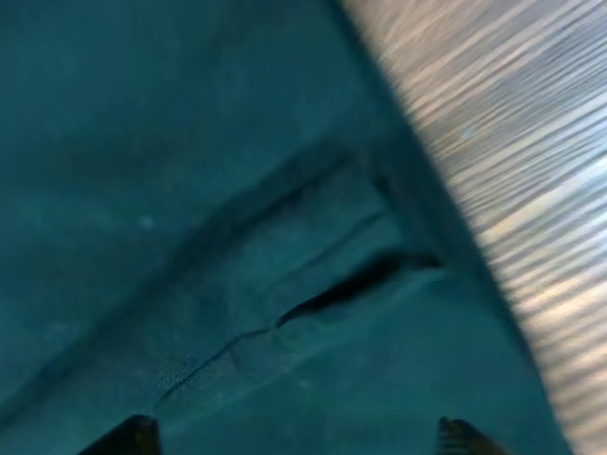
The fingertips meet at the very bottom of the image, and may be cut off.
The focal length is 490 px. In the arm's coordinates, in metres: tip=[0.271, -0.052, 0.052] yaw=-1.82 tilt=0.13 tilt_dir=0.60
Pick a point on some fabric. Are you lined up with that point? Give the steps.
Fabric: pixel (144, 228)
Going straight down, the gripper lands at: (318, 302)
Offset right in the image ≈ -0.056 m
Offset up in the image ≈ 0.023 m
Image right, in the arm's axes = (cos(yaw), sin(yaw)) = (cos(-1.82), sin(-1.82)) = (-0.247, -0.969)
Image up, in the arm's axes = (-sin(yaw), cos(yaw)) = (0.969, -0.247)
Move = offset right × image right + offset up × image up = -0.056 × (-0.247, -0.969) + 0.023 × (0.969, -0.247) = (0.036, 0.049) m
Goal = tip + move = (0.271, -0.052) + (0.036, 0.049) = (0.307, -0.003) m
Length of the move = √(0.036² + 0.049²) = 0.061 m
Lined up (within 0.02 m)? 0.061 ≥ 0.02, so no
